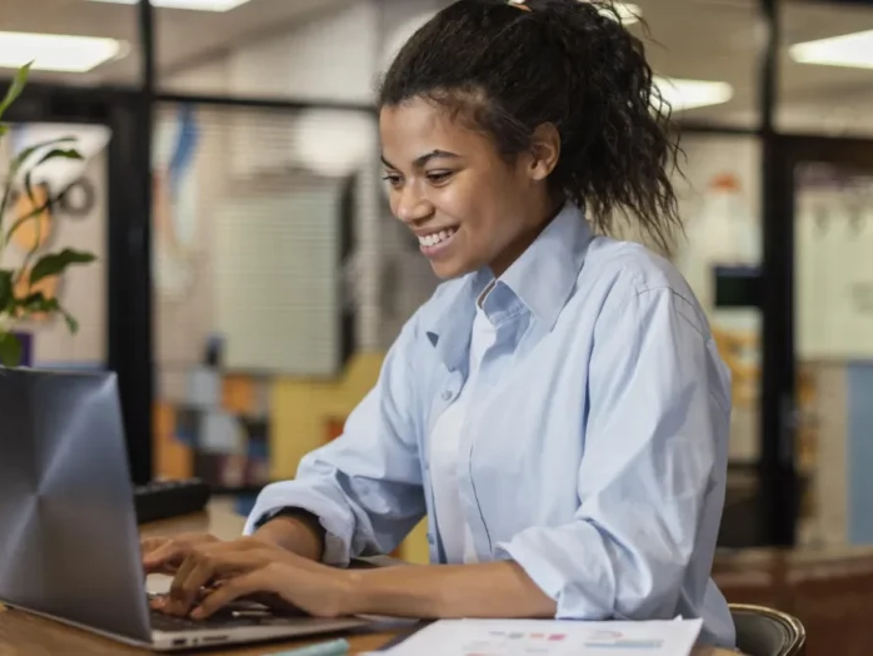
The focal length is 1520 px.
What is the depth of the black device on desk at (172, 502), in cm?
214.6
